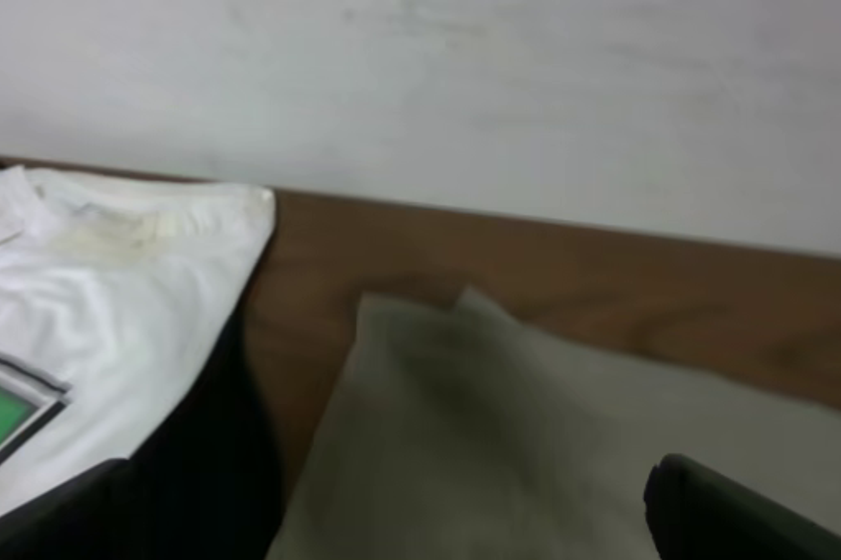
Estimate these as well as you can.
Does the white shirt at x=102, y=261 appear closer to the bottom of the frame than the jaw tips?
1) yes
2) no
2) no
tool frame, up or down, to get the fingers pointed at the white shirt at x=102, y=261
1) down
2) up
1) down
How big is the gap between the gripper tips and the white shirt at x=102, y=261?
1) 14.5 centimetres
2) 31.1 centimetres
2) 31.1 centimetres
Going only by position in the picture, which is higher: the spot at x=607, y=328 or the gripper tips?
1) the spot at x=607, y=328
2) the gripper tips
1) the spot at x=607, y=328
